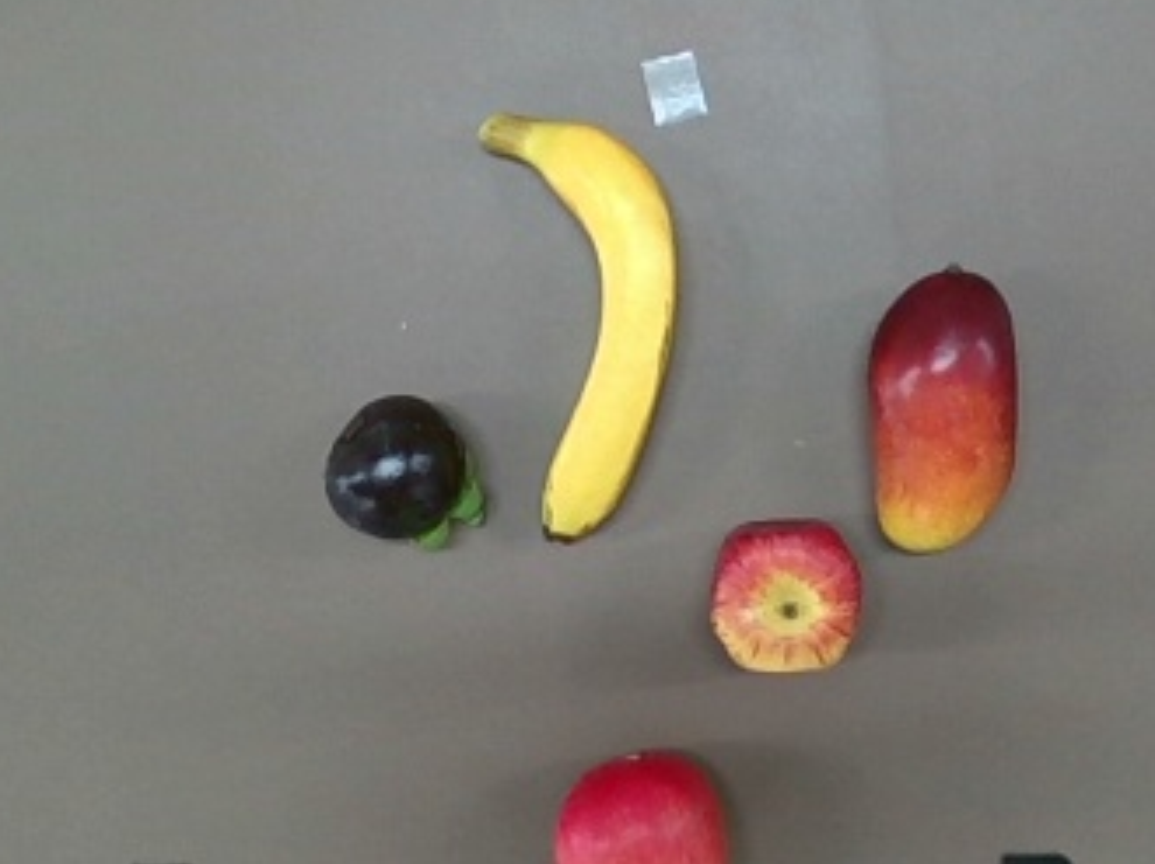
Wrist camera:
If a robot wrongly reported which side of the banana at [586, 162] the apple at [789, 575] is on, what did it report, left or right?
=> left
To centre the apple at [789, 575] in view, should the wrist camera pan left or right?
=> right
